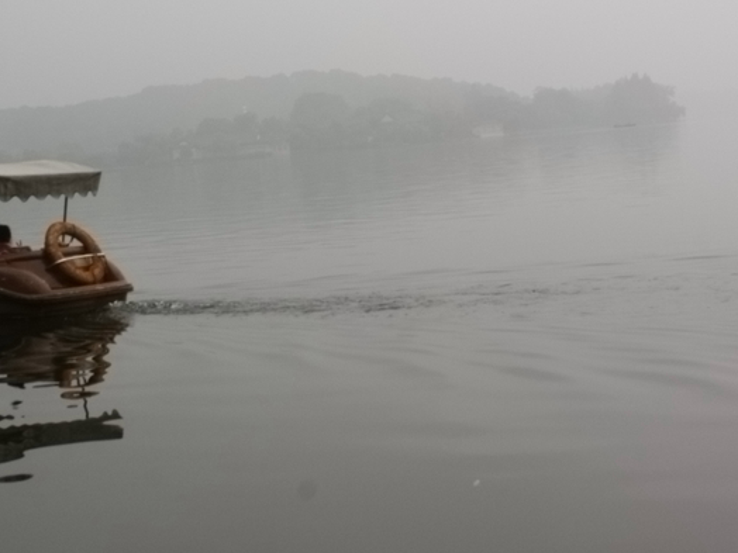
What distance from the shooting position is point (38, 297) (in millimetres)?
19060

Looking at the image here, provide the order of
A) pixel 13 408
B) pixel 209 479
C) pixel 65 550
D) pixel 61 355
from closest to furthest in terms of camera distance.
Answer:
1. pixel 65 550
2. pixel 209 479
3. pixel 13 408
4. pixel 61 355

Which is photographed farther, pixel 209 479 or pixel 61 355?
pixel 61 355

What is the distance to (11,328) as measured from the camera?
1931 cm

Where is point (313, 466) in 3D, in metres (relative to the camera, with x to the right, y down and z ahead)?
(-0.46, 1.54, 10.19)

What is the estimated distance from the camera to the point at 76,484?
9.91 meters

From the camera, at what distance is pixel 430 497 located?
359 inches

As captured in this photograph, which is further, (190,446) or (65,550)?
(190,446)

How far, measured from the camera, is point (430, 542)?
8.11m

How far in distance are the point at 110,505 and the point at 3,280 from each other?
10.6 meters

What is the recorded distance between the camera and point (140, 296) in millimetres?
23779

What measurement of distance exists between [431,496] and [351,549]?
1.24 m

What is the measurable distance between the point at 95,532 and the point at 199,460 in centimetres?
205

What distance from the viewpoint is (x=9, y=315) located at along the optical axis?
1915cm

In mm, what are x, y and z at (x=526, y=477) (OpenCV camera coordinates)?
(1160, 1496, 9525)

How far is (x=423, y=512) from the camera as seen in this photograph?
8.72 metres

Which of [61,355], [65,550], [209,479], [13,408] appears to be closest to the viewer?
[65,550]

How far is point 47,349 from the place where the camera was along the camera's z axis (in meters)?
17.6

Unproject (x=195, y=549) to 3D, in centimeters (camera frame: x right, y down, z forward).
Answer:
(-113, 177, 816)

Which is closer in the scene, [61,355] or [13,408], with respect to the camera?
[13,408]

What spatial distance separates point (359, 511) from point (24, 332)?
457 inches

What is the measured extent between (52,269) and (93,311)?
0.97 m

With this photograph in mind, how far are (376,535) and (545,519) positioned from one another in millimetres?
1123
